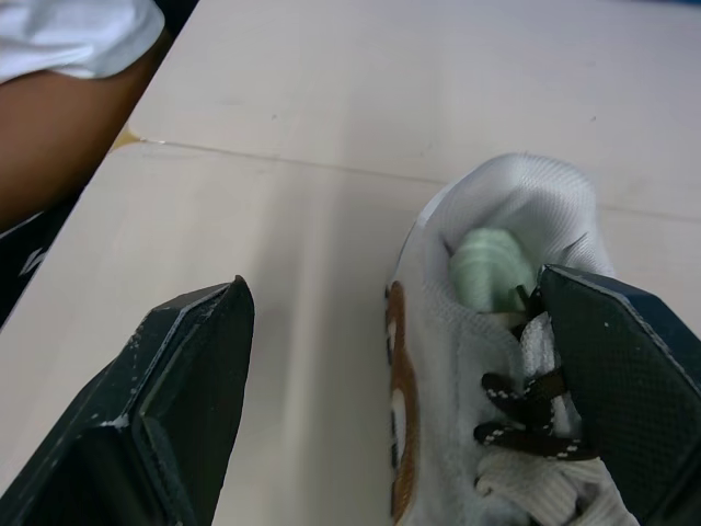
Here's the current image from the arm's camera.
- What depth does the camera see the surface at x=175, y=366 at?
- I'd estimate 2.4 inches.
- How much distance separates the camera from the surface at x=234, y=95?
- About 8.6 inches from the camera.
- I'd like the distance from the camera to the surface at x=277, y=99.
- About 8.6 inches from the camera.
